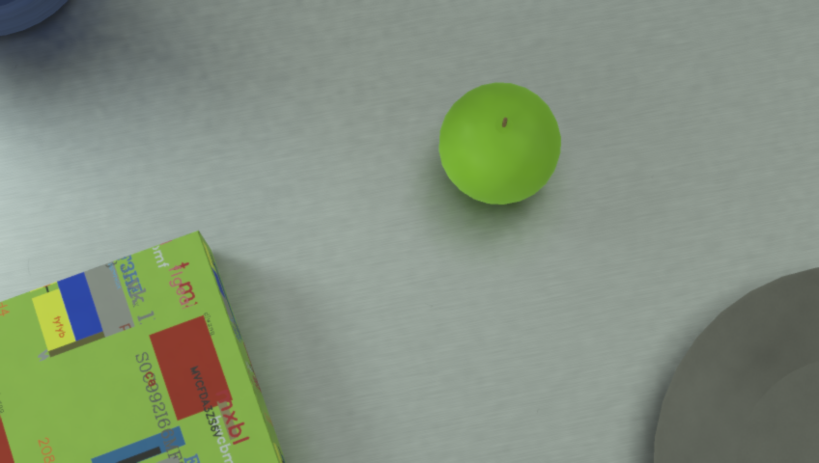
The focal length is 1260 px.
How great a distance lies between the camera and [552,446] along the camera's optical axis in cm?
74.2

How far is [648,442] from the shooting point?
743mm

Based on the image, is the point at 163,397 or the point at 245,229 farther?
the point at 245,229

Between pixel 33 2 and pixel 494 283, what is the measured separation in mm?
334

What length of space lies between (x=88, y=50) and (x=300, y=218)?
0.581 ft

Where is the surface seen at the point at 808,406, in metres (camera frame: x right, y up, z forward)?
(0.237, -0.104, 0.744)

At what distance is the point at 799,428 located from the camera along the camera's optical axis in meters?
0.74

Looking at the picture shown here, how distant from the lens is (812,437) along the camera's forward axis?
2.427 feet

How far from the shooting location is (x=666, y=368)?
0.75 m

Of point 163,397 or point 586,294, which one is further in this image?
point 586,294

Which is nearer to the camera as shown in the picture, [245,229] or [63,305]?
[63,305]

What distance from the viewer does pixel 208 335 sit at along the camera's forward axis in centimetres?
70.7

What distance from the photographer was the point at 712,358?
28.96 inches

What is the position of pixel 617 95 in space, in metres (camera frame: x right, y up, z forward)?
(0.132, 0.087, 0.796)

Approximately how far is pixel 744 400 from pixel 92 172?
0.42 meters

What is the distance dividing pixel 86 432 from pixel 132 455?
2.9 cm

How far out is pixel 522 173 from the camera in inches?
28.51

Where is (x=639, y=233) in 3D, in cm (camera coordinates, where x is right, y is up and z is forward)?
(14.2, -0.1, 77.4)

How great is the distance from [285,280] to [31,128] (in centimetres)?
18.9

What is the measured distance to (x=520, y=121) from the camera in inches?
28.41

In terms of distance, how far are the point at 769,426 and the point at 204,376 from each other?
331mm
